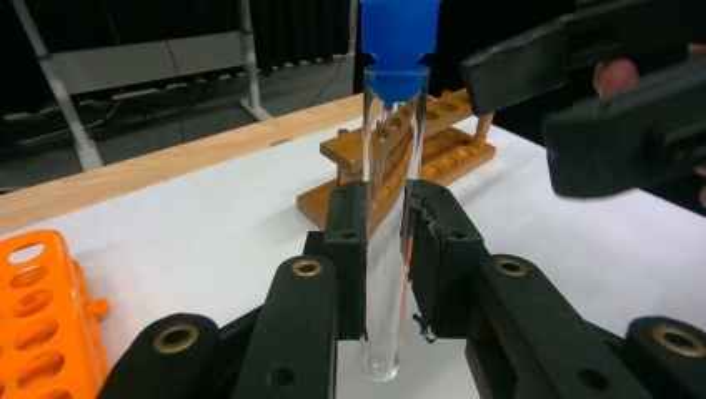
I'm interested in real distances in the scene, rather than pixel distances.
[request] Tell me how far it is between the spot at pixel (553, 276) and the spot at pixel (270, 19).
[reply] Approximately 225.4 cm
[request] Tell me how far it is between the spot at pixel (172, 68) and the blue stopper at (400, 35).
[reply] Approximately 176.9 cm
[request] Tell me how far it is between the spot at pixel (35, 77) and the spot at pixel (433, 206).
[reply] Approximately 218.4 cm
